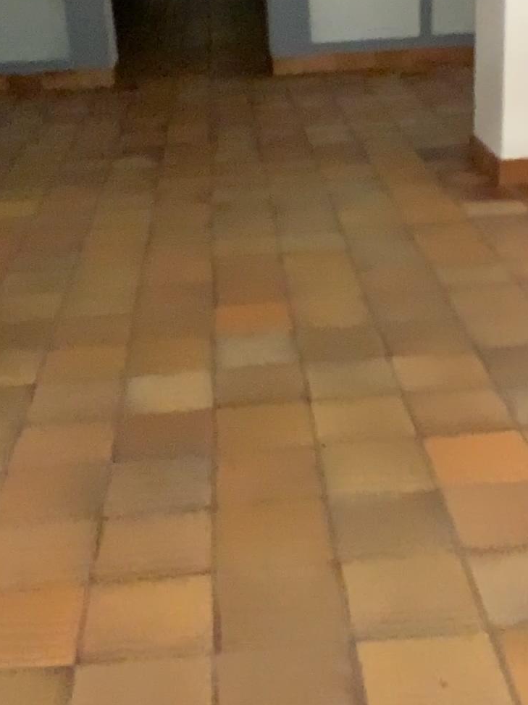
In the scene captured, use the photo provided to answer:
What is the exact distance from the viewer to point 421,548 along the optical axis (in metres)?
2.38

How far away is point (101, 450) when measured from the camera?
2865 millimetres

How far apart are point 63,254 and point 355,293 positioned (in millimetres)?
1187

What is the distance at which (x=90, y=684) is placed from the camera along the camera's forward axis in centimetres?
205

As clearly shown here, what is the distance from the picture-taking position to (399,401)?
3.01 metres

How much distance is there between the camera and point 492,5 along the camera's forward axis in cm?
463

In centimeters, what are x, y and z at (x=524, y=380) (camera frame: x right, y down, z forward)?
(70, 7, 307)

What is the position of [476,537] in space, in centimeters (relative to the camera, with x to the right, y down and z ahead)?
(44, 39, 241)

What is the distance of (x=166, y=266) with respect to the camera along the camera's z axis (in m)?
4.09

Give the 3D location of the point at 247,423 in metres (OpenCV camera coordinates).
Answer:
(-0.04, 0.18, 2.95)

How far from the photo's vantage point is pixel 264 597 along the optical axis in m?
2.26

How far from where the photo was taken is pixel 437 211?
4540 millimetres

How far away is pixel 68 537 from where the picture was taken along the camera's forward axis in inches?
98.6
